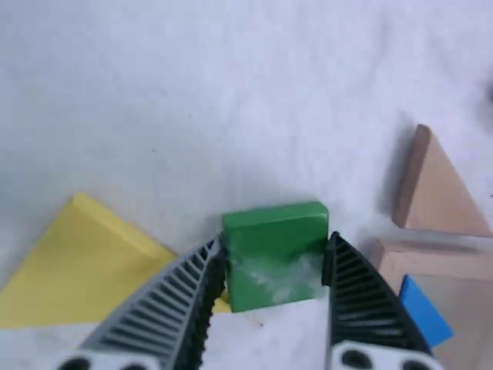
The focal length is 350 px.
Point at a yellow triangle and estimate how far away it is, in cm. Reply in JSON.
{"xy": [78, 267], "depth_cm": 12.1}
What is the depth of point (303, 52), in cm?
10.5
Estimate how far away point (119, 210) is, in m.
0.123
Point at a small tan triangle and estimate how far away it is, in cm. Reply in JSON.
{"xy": [434, 190], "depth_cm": 11.2}
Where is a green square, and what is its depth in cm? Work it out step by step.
Position in the image: (274, 247)
Endpoints: (272, 206), (283, 304)
Apparent span = sqrt((283 - 272)**2 + (304 - 206)**2) = 99 px
Real span ~ 3.5 cm
Depth = focal length * real span / apparent span = 350 * 3.5 / 99 = 12.4 cm
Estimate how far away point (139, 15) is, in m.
0.102
